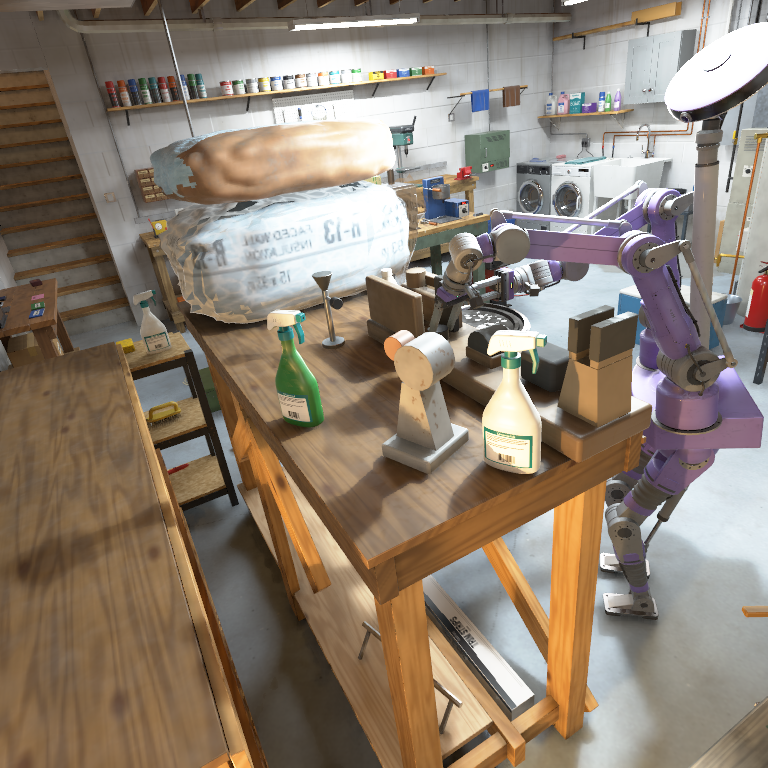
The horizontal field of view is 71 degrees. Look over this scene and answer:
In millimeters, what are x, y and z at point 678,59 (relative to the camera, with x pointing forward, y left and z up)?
(5209, -2860, 3151)

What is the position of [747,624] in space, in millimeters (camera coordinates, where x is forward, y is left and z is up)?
(1843, -1249, -826)

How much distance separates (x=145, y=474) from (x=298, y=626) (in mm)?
1067

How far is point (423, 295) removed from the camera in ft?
4.997

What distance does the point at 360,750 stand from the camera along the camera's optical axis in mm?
1623

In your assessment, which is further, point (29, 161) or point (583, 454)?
point (29, 161)

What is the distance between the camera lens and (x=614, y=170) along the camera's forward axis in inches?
227.12

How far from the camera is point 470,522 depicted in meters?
0.946

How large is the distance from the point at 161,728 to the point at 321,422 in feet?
2.092

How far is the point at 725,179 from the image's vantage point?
5.384 m

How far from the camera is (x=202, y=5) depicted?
4.495m

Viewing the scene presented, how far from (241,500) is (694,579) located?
205.0 centimetres

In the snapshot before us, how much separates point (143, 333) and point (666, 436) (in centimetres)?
203.2

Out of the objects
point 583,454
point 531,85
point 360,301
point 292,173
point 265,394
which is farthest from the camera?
point 531,85

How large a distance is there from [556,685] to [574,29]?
282.47 inches

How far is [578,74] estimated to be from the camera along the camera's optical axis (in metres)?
6.466

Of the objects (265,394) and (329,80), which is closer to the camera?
(265,394)

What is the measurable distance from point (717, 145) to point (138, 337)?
502.3cm

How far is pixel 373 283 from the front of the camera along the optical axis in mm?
1524

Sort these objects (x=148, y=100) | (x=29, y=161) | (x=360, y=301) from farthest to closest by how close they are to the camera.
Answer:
(x=29, y=161)
(x=148, y=100)
(x=360, y=301)

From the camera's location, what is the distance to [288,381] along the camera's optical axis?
117.0cm

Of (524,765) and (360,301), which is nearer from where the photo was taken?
(524,765)

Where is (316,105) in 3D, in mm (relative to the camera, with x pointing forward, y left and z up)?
(5527, 696, 2870)
